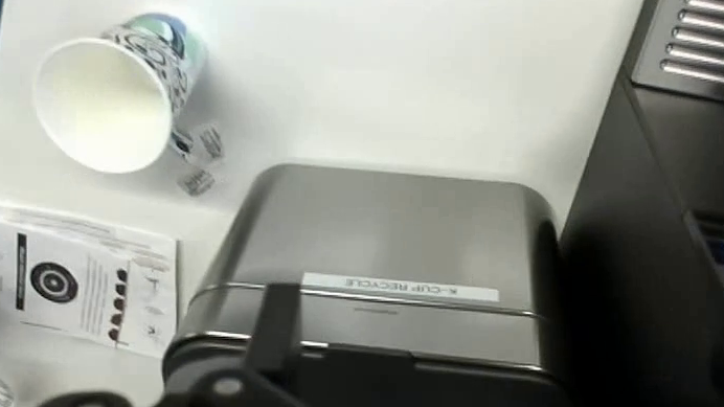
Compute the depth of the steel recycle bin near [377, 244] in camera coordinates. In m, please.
about 0.512m
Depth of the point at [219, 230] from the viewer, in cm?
about 65.4cm
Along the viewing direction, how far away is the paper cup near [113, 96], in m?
about 0.496m
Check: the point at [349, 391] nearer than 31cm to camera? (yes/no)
no
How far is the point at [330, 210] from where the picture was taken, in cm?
about 54.8cm
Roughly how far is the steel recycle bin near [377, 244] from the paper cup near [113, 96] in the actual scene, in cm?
about 19.6cm
